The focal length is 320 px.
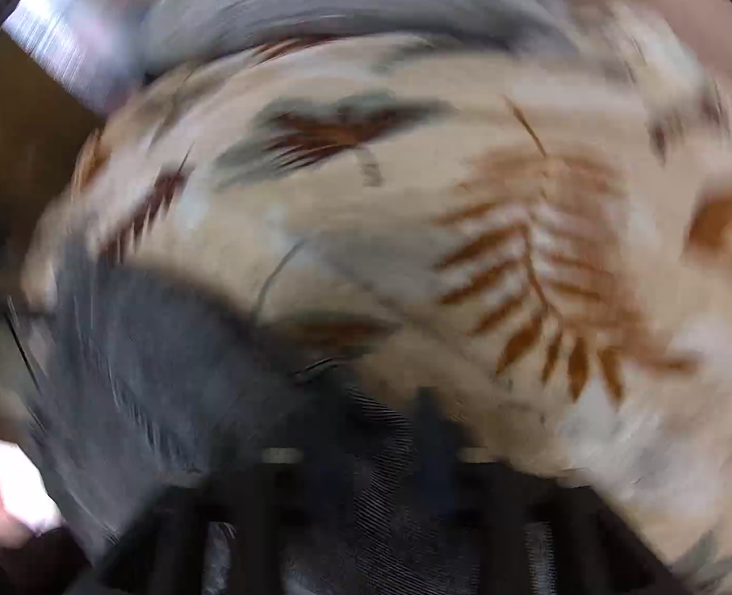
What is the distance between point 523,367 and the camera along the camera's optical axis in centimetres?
12.1

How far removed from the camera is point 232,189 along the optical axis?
20.5 centimetres

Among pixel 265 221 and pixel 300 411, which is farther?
pixel 265 221

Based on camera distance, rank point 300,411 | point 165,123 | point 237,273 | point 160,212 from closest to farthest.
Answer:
point 300,411
point 237,273
point 160,212
point 165,123

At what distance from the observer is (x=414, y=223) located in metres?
0.159

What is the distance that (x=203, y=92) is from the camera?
0.948ft

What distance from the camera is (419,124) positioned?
0.185m

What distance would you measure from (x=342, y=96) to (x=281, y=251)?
144 mm

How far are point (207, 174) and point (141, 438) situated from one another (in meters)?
0.197

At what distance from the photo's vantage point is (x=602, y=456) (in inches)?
3.66

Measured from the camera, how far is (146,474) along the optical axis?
0.367 feet

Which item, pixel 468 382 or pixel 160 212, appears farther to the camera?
pixel 160 212

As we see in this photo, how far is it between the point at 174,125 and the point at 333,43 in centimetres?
19.7

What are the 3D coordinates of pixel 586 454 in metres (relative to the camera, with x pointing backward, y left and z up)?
(-0.097, -0.090, -0.063)

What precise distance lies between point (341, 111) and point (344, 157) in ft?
0.179

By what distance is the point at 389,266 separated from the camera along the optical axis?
0.153m

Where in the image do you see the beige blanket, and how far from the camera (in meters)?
(476,162), 0.165 meters

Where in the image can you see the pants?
(162, 371)

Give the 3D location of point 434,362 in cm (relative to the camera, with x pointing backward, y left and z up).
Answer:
(-13.1, -2.9, -2.7)
